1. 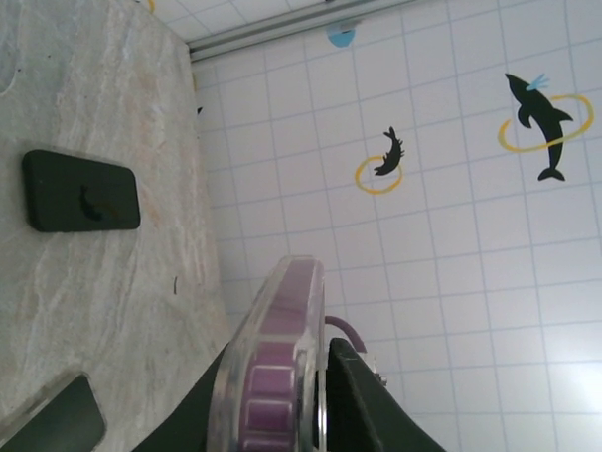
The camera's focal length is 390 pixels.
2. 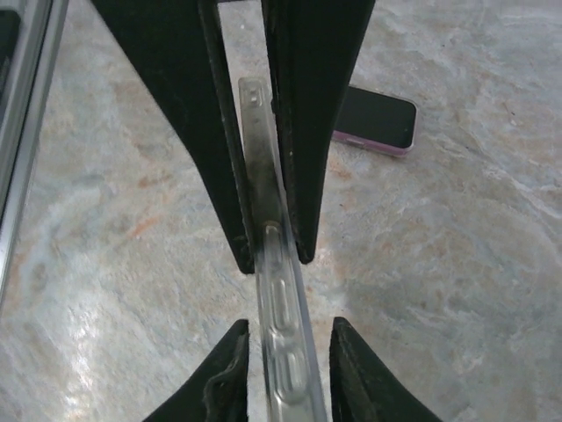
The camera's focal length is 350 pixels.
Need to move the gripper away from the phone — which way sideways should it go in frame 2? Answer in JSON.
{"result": "left"}
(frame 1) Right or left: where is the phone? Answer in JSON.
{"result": "left"}
